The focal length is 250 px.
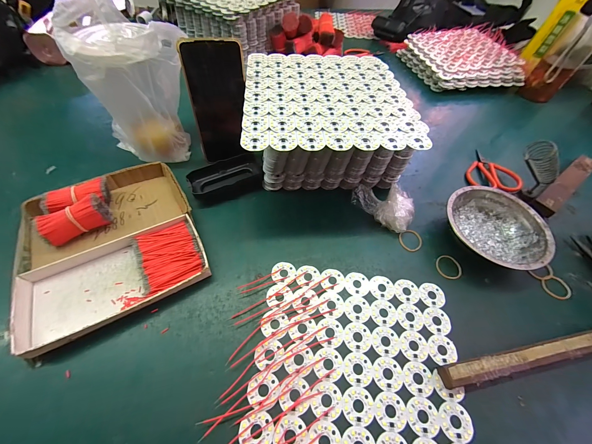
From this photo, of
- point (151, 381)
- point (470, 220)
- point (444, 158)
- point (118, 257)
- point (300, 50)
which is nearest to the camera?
point (151, 381)

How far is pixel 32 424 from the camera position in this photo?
0.22m

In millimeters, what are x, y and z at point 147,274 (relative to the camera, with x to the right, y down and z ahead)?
(-173, 61, 289)

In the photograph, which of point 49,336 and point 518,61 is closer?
point 49,336

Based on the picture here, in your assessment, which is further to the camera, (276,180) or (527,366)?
(276,180)

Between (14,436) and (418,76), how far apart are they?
35.24 inches

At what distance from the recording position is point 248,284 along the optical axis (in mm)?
304

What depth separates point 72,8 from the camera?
0.30 metres

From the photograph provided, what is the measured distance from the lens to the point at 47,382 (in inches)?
9.45

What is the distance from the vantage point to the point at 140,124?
35.5 centimetres

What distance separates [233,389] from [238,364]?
0.83 inches

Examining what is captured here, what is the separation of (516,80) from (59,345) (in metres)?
0.95

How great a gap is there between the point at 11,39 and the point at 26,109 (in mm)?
215

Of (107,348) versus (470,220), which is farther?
(470,220)

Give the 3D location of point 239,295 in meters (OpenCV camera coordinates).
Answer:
(-0.067, 0.087, 0.294)

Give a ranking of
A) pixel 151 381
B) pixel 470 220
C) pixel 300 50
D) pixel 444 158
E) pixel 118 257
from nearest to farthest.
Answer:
pixel 151 381 < pixel 118 257 < pixel 470 220 < pixel 444 158 < pixel 300 50

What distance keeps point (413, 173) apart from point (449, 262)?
171 millimetres

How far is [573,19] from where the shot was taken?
0.54m

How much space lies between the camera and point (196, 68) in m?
0.69

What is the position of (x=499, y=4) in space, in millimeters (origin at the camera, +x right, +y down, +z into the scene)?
(662, -708, 808)

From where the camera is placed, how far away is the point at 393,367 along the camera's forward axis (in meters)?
0.26

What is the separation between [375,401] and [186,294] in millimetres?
232

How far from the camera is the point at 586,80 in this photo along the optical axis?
0.63 metres
